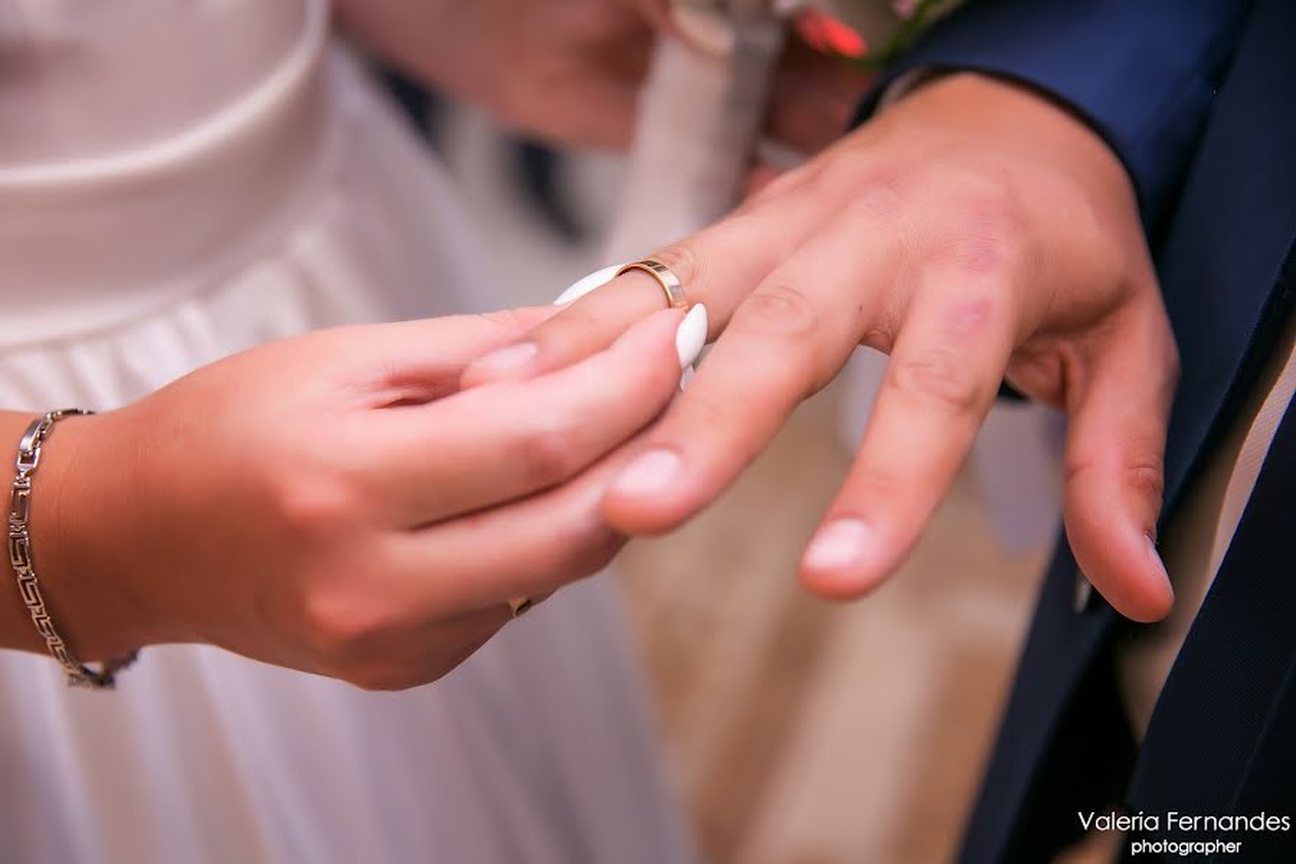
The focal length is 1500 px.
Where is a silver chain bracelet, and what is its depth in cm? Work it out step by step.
Location: (29, 569)
Edge pixels: (26, 431), (72, 684)
Size in the image = sqrt((72 - 26)^2 + (684 - 431)^2) = 257 px
Real size: about 5.8 cm
Distance = focal length * real size / size in the image = 1500 * 5.8 / 257 = 33.9 cm
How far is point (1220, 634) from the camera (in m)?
0.33
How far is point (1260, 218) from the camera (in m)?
0.35
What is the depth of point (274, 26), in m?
0.43
